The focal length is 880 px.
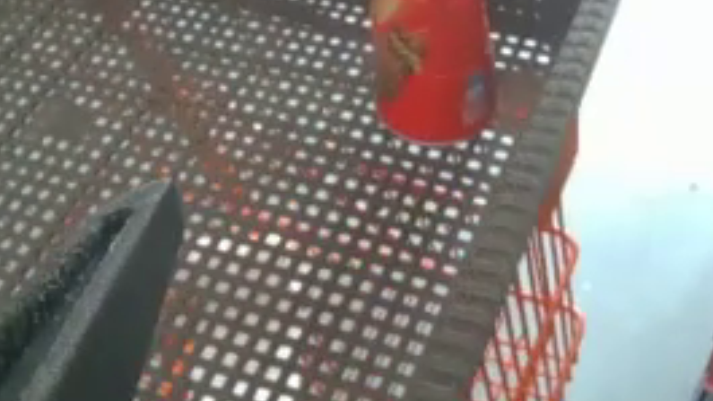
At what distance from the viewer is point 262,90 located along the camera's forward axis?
512 mm

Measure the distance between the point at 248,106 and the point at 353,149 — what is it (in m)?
0.07

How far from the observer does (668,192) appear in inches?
55.57

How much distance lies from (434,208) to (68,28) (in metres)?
0.27

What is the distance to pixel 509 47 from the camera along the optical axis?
513 mm

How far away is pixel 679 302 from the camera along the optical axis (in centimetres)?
127.7

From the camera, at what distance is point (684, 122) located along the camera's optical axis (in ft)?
4.94

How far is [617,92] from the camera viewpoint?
1.57 m

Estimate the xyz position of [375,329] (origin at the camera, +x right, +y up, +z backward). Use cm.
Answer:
(1.1, -5.9, -40.2)

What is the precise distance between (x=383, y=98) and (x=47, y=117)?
0.20 m

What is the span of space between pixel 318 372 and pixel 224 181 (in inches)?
5.00

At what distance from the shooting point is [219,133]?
49.6 cm

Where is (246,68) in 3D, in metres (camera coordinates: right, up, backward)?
(-0.060, 0.075, -0.525)

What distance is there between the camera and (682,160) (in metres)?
1.45

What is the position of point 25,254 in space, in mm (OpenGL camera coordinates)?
(-161, -28, -458)

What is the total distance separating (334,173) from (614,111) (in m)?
1.19

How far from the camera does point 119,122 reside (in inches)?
20.11

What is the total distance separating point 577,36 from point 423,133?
92mm
